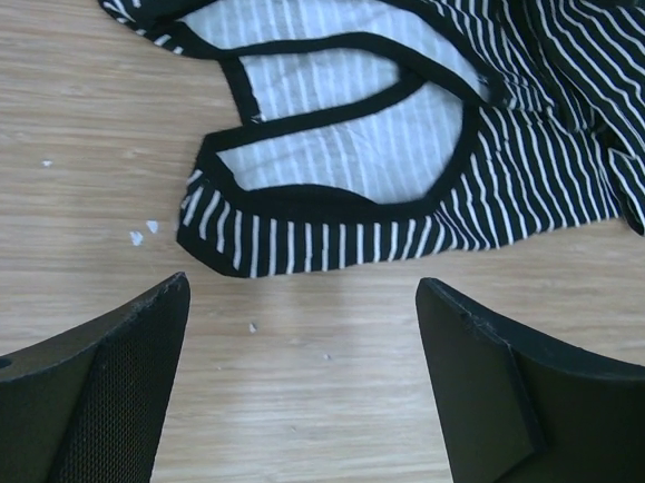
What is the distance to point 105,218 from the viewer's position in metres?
0.227

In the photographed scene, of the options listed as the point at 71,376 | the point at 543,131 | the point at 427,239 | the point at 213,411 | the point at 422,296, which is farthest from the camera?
the point at 543,131

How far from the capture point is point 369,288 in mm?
255

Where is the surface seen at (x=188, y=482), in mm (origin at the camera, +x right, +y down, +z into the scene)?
(-70, 126, 228)

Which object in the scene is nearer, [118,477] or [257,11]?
[118,477]

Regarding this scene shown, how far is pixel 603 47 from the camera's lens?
29.1 centimetres

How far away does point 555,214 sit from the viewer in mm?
283

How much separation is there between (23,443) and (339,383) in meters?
0.199

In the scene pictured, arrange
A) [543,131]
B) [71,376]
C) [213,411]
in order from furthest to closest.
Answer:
[543,131] > [213,411] > [71,376]

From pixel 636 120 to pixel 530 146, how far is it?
0.269 ft

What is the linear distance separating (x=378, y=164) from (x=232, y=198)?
0.087 metres

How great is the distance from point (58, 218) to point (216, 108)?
102 millimetres

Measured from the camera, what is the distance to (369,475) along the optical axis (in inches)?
9.78

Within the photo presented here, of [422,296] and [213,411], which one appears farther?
[213,411]

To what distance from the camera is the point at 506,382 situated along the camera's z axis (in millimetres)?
87

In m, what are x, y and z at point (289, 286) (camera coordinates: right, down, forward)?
(-0.019, 0.025, 0.245)

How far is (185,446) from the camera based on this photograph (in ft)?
0.750

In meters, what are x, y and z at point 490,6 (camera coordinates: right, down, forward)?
(0.111, -0.155, 0.284)

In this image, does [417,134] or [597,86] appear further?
[597,86]

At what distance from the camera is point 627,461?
0.194ft

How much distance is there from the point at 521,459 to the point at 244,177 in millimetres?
196

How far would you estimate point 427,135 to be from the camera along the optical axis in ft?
0.874

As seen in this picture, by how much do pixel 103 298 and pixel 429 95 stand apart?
0.724 ft
